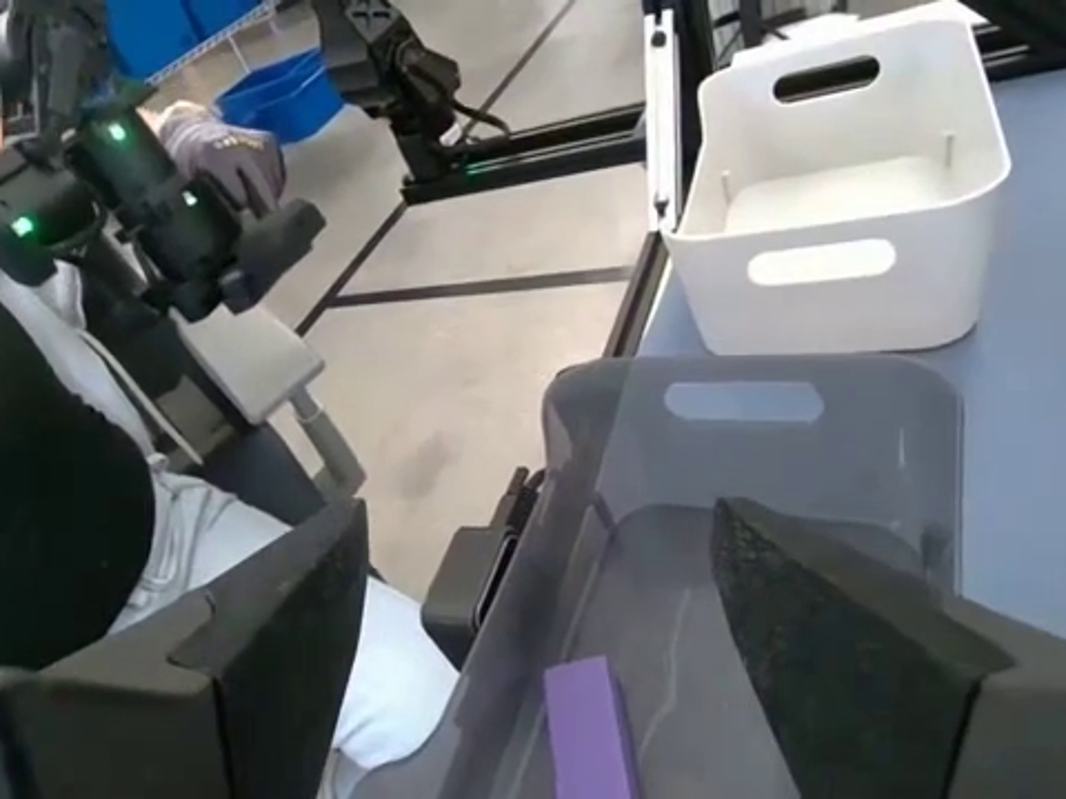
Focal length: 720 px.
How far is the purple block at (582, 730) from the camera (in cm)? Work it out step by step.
Actual size ≈ 2.7 cm
Edge pixels: (550, 734), (625, 726)
Size in the image = √((625 - 550)² + (734 - 726)²) = 75 px
Distance = focal length × actual size / size in the image = 720 × 2.7 / 75 = 25.9 cm
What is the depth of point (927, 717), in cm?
6.3
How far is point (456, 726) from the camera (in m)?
0.235
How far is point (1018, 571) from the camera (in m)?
0.246
